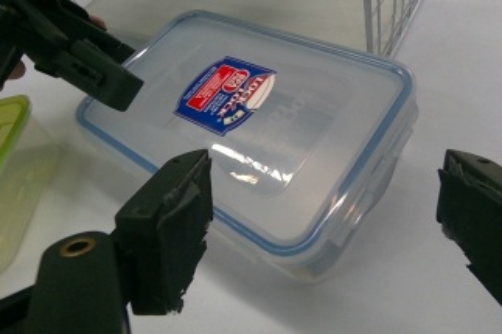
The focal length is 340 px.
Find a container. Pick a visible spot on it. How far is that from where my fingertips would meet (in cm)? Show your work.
Where the fingertips would meet: pixel (323, 171), depth ≈ 11.2 cm
Container: pixel (11, 149), depth ≈ 25.1 cm
Ahead = object depth − fingertip depth = 25.1 − 11.2 = 13.9 cm
Right of the fingertips ≈ -22.2 cm
Down from the fingertips ≈ -0.8 cm
Total distance = √(ahead² + right² + down²) = √(13.9² + (-22.2)² + (-0.8)²) = 26.2 cm
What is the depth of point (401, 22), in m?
0.283
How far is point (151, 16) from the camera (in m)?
0.378
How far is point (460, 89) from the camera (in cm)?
25.0
